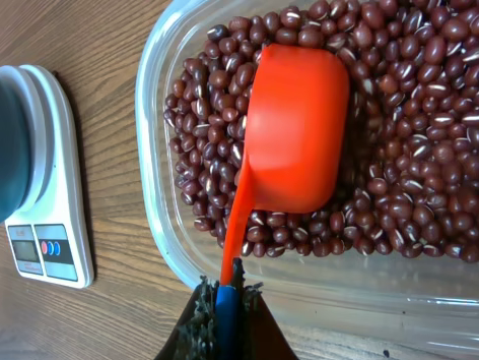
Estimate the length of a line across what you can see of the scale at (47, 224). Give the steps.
Physical span: about 21.3 cm
Edges: (25, 65), (54, 283)
Apparent span = sqrt((54 - 25)^2 + (283 - 65)^2) = 220 px
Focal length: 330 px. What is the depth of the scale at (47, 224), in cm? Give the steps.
Distance = focal length * physical span / apparent span = 330 * 21.3 / 220 = 31.9 cm
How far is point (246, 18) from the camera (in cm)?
12.0
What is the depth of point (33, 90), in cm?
28.8
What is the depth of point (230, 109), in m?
0.122
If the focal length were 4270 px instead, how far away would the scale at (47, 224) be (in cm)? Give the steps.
Distance = focal length * physical span / apparent span = 4270 * 21.3 / 220 = 413.4 cm
